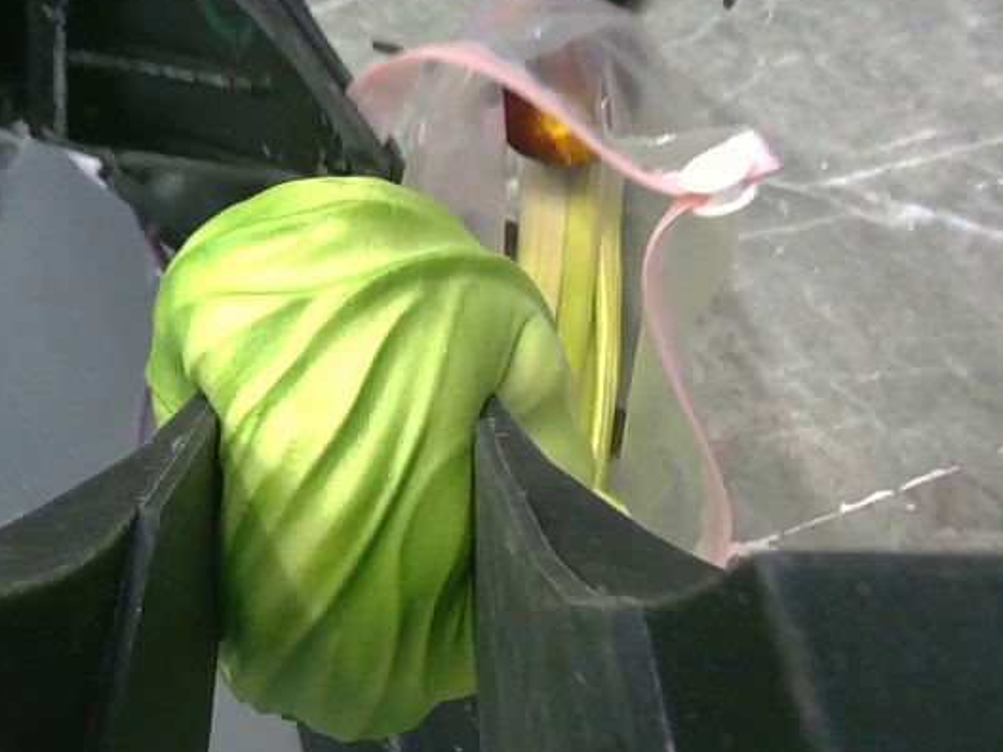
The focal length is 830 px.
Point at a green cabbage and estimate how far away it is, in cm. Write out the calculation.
Location: (347, 324)
Edge pixels: (309, 180), (442, 702)
Size in the image = √((442 − 309)² + (702 − 180)²) = 539 px
True size ≈ 8.6 cm
Distance from the camera = focal length × true size / size in the image = 830 × 8.6 / 539 = 13.2 cm
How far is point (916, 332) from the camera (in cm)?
37.5
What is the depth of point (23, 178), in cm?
73.0
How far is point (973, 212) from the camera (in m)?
0.381
